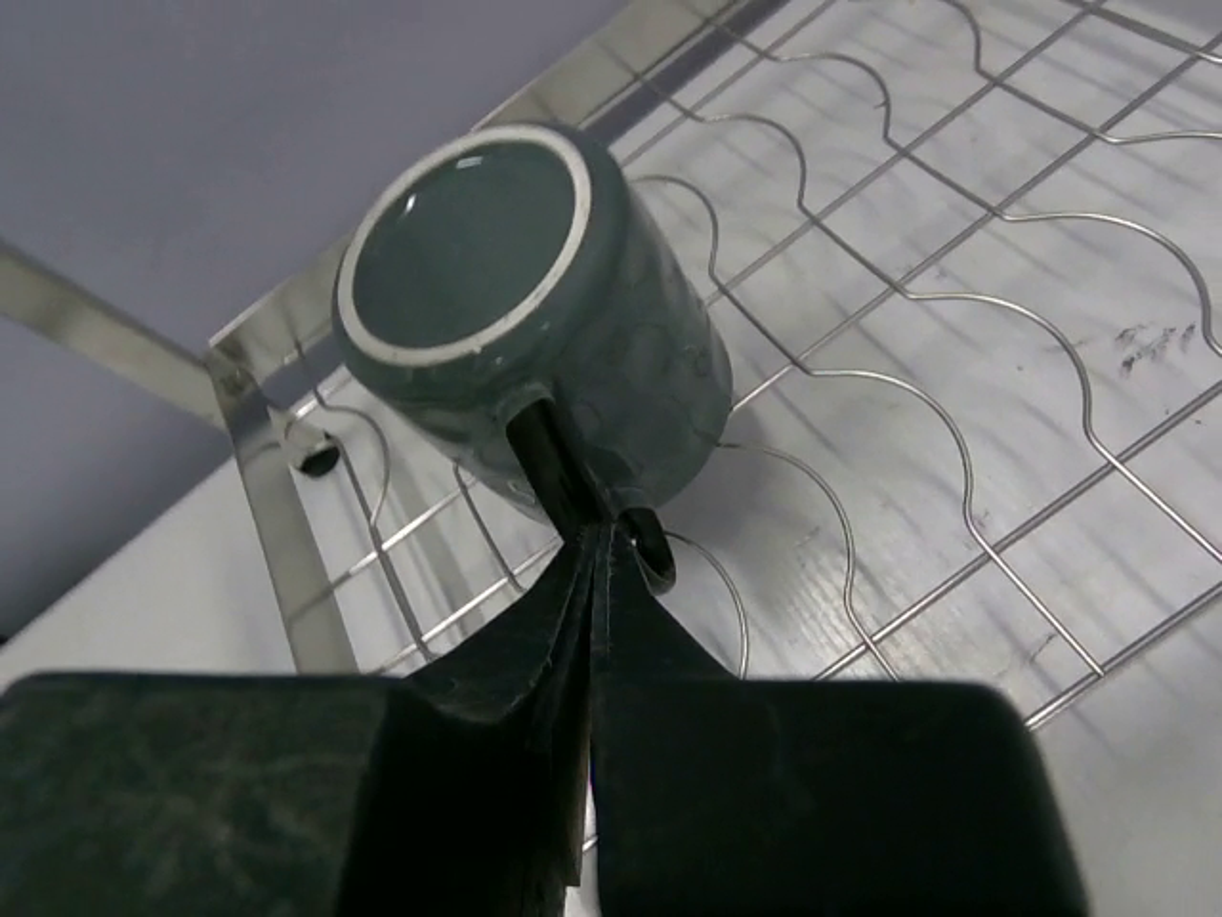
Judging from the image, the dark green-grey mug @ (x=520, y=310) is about 11.3 centimetres long.
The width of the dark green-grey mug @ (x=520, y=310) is 7.7 centimetres.
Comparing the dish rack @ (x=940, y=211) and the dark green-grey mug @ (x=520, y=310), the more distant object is the dish rack.
